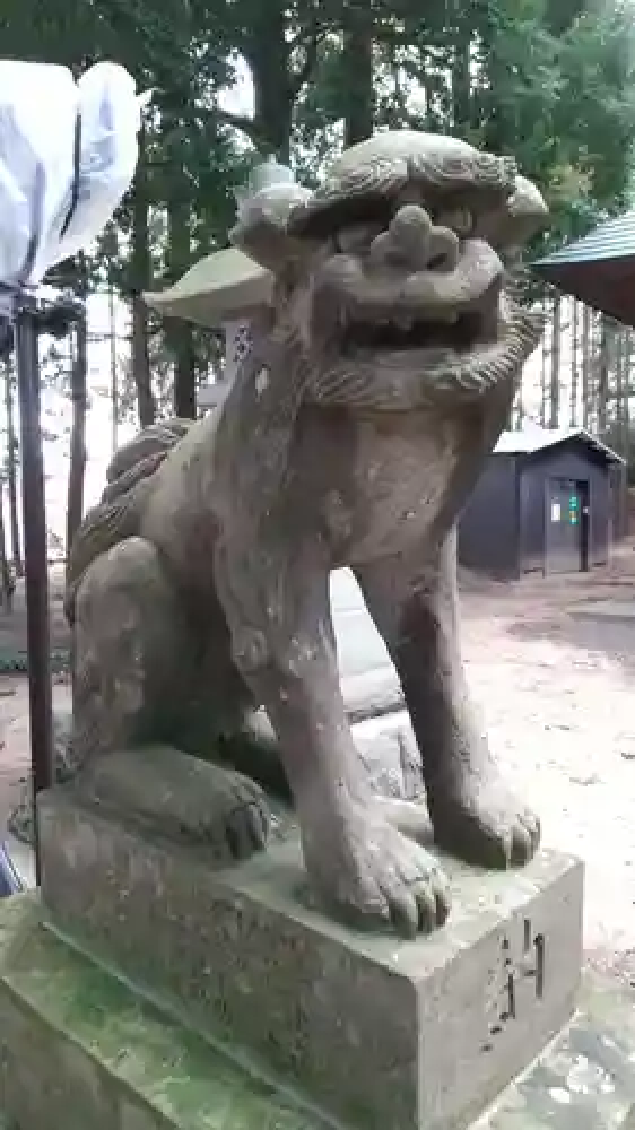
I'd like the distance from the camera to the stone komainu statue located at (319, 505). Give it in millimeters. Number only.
1900
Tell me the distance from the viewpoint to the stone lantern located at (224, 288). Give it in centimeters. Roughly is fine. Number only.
369
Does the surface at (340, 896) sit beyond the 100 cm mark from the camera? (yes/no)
yes
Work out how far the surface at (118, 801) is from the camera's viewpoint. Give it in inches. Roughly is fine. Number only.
86
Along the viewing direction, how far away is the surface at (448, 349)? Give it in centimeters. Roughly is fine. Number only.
179
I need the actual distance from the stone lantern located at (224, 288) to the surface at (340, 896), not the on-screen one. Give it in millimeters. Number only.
2098
